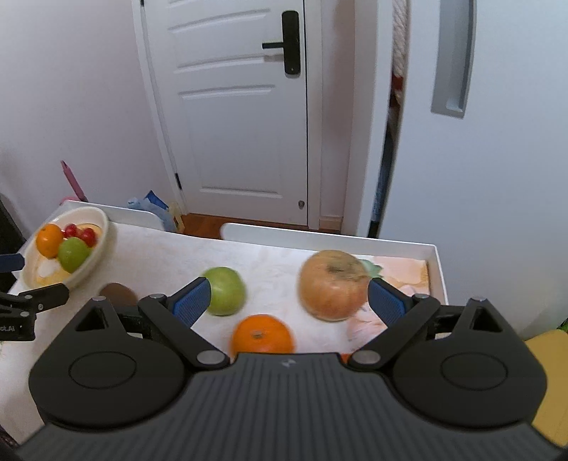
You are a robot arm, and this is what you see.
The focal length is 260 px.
Prompt: Please report the distance between the lens and the yellow-red apple at column 332, row 284. (Unit: mm) Digits only.
Response: 228

Prompt: Quick one: the spot at column 88, row 59 nearer the lens than the green apple at column 227, row 291?
Response: no

Prompt: Estimate how far from the lens the spot at column 418, row 251 is. (Unit: mm) Digits only.
Response: 291

Prompt: Farther one, the spot at column 98, row 229 or the spot at column 314, row 299?
Response: spot at column 98, row 229

Prompt: What's the distance from my viewpoint to the spot at column 466, row 256? (Unit: mm) Digits only.
Response: 376

Prompt: Please tell me the depth of the spot at column 487, row 249 as seen from the camera. (Unit: mm) Digits only.
Response: 357

Prompt: In this picture, how far from the camera is the spot at column 291, row 367? (Unit: mm) Digits only.
Response: 53

